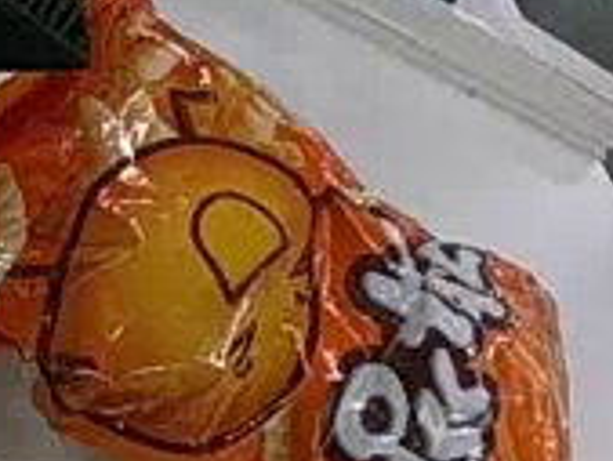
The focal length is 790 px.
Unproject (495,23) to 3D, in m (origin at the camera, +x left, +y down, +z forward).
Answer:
(-0.173, -0.189, 0.715)

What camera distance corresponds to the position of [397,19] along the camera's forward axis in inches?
20.68

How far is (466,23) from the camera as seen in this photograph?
1.763 feet

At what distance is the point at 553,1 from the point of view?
167.68 inches

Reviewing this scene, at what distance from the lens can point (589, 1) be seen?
4.805m

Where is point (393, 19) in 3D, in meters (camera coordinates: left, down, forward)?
(-0.059, -0.139, 0.524)

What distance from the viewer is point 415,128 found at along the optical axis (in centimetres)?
47.6

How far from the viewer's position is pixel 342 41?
501 millimetres

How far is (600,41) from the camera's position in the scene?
426.3 cm

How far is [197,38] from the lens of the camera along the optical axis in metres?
0.408

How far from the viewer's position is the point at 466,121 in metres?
0.527
